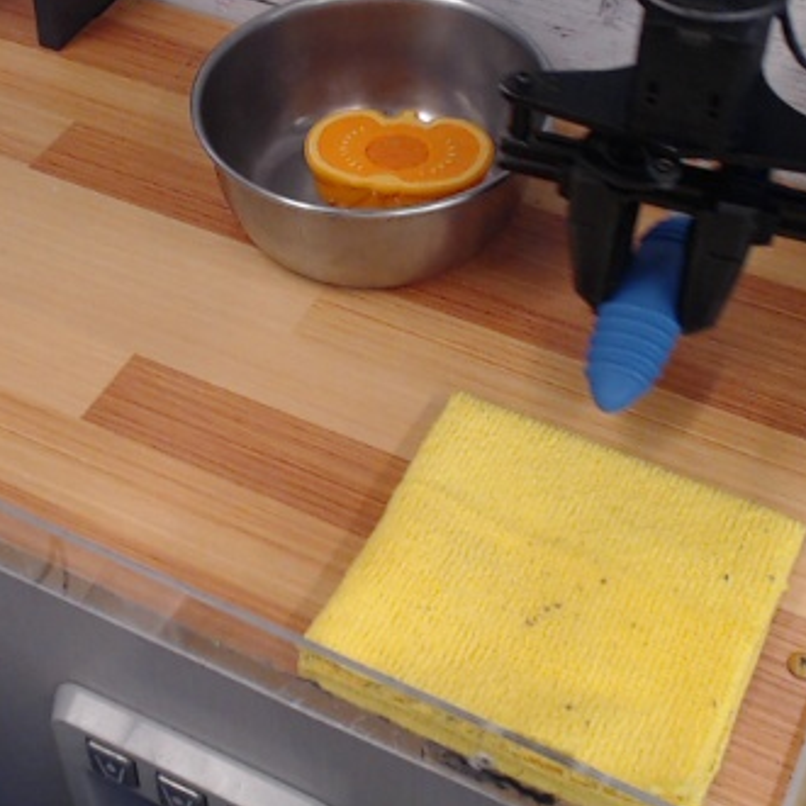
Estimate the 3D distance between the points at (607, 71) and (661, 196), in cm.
3.9
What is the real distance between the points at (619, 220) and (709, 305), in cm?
3.6
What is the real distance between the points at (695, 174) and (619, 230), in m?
0.03
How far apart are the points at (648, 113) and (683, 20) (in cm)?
3.7
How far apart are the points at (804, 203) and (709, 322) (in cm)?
4.6
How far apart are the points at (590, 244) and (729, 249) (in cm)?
4.0
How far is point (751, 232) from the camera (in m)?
0.40
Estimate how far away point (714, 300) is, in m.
0.42
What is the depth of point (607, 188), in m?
0.41
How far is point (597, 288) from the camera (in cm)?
44.0
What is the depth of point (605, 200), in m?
0.42
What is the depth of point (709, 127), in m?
0.39
